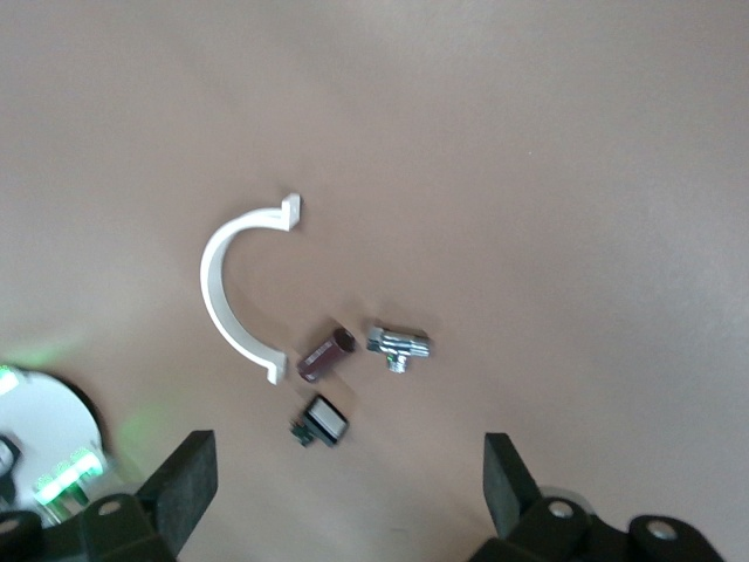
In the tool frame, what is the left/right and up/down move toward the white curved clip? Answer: Left: 8.0 centimeters; up: 10.0 centimeters.
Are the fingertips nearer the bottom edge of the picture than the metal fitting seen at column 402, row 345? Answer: Yes.
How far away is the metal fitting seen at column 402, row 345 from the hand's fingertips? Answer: ~26.6 centimeters.
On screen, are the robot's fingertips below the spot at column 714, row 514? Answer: No.
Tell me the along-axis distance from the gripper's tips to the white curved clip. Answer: ~25.5 centimeters.
